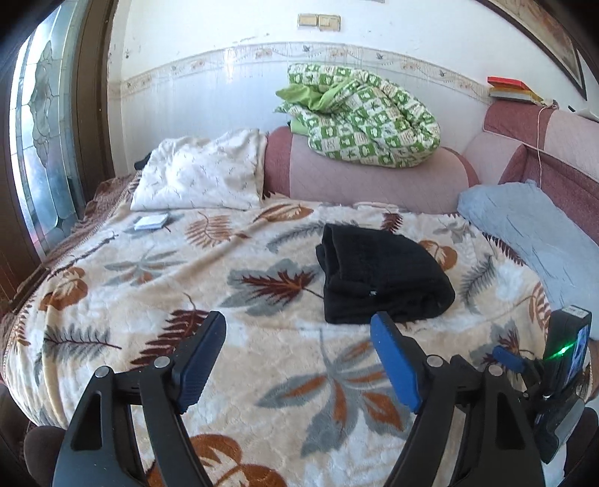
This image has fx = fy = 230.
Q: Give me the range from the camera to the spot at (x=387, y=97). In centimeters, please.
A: 48.8
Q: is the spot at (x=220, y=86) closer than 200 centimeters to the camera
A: Yes
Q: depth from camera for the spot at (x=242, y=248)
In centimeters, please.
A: 43.2
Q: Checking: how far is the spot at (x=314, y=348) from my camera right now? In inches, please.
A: 9.9
